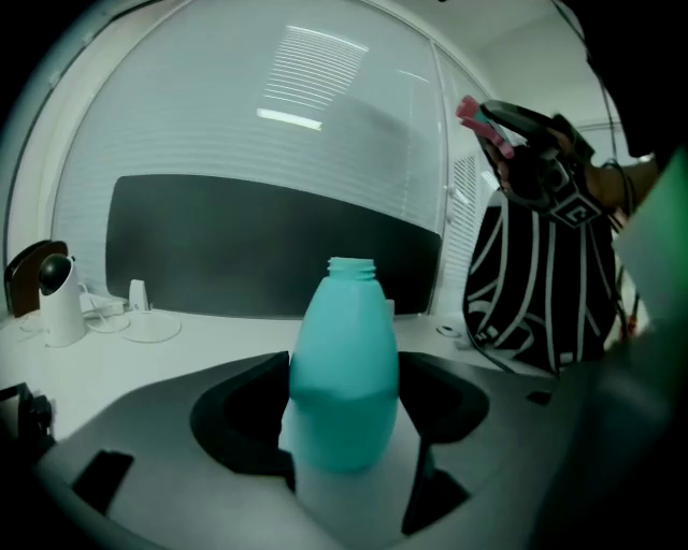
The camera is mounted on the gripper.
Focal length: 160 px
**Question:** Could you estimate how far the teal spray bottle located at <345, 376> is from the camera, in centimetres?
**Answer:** 6.4 centimetres

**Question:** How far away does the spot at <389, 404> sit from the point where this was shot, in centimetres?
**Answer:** 6.9 centimetres

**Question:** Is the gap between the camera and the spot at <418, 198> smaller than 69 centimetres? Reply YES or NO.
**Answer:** YES

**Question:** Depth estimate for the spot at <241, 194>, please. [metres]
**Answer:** 0.237 metres

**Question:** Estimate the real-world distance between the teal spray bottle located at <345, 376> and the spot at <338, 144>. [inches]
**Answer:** 17.8 inches

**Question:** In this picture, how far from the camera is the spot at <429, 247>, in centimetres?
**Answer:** 42.3 centimetres

